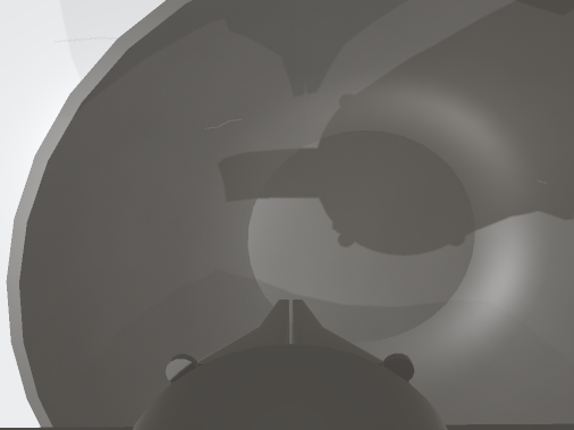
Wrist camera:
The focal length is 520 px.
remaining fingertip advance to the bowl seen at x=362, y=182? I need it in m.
0.048 metres from the fingertips.
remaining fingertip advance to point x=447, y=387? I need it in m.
0.039 metres from the fingertips.
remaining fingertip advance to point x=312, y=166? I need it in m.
0.048 metres from the fingertips.
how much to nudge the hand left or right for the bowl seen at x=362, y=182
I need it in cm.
2.5 centimetres right.
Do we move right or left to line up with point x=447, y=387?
The answer is right.
